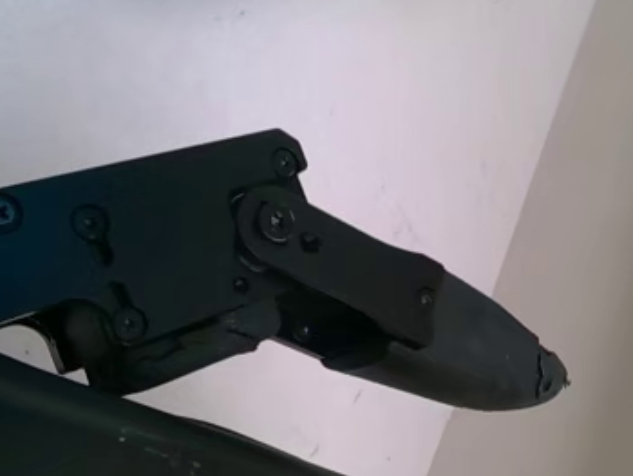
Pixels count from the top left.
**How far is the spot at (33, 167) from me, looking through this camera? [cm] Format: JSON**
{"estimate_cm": 18.3}

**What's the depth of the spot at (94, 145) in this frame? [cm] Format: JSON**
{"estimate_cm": 19.4}

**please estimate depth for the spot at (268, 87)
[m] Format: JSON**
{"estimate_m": 0.239}

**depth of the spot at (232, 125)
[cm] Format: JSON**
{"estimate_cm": 22.6}

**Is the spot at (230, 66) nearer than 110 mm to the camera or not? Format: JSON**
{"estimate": false}

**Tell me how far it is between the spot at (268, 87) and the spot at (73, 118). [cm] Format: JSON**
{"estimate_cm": 7.0}

